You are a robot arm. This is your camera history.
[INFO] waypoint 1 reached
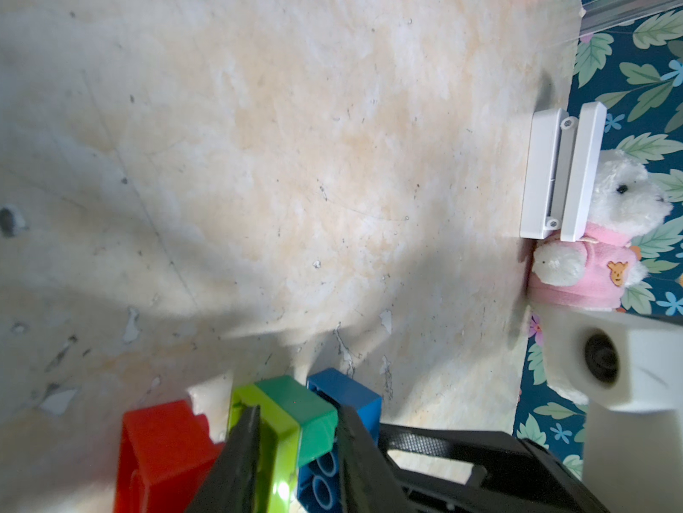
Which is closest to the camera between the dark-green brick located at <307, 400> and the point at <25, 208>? point at <25, 208>
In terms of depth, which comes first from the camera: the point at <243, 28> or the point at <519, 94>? point at <243, 28>
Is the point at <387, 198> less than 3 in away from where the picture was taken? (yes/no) No
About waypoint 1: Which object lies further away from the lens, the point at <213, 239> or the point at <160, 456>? point at <213, 239>
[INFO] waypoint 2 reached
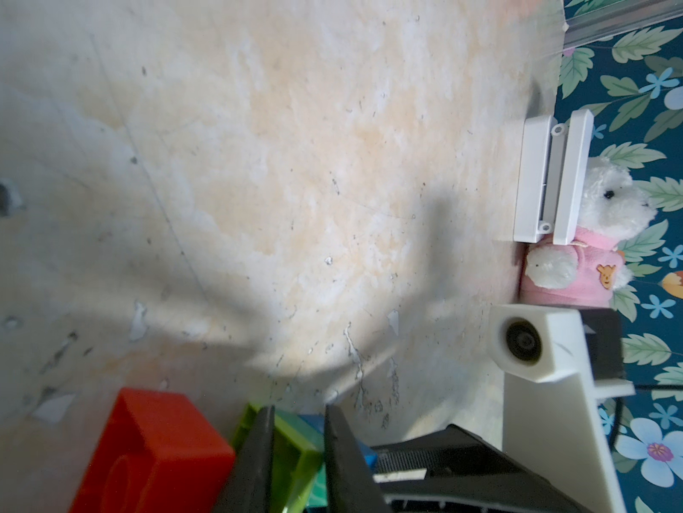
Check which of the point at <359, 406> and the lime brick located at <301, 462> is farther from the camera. point at <359, 406>
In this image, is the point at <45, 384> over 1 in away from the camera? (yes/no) Yes
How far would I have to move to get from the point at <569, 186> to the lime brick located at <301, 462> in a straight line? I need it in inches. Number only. 16.7
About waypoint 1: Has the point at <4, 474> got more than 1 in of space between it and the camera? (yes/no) Yes
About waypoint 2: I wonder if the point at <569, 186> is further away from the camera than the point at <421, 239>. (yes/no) Yes
